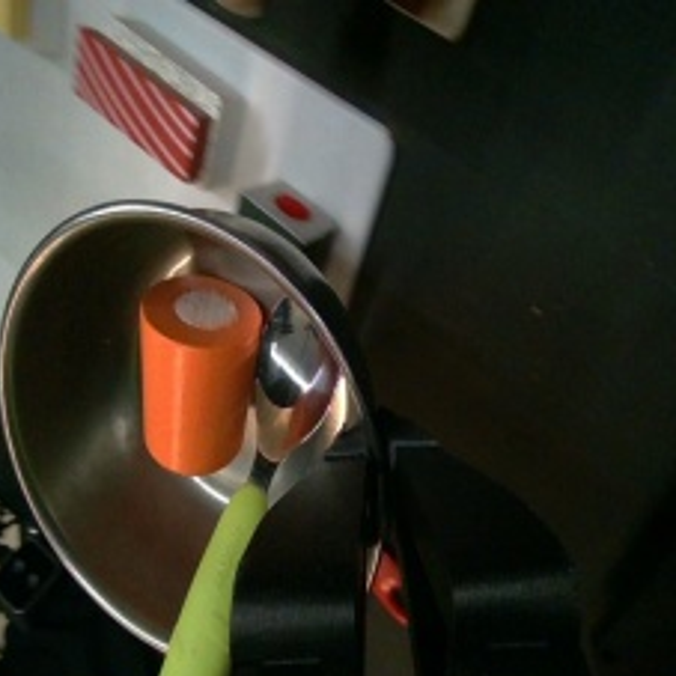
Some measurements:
> Any idea how wide the red-and-white striped block seen at [117, 84] is?
2.9 centimeters
> Need the red-and-white striped block seen at [117, 84]'s length.
7.3 centimeters
